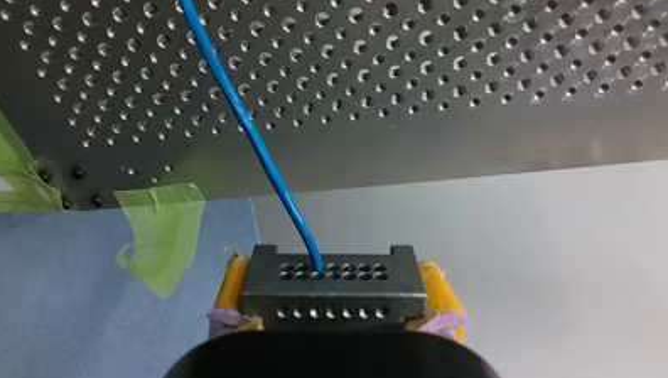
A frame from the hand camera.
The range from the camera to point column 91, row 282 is 23 in.
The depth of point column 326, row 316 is 4 in.
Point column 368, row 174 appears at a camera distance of 15 in.
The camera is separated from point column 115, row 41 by 13 in.
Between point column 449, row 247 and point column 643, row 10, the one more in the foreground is point column 643, row 10.
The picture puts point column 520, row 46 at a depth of 12 in.
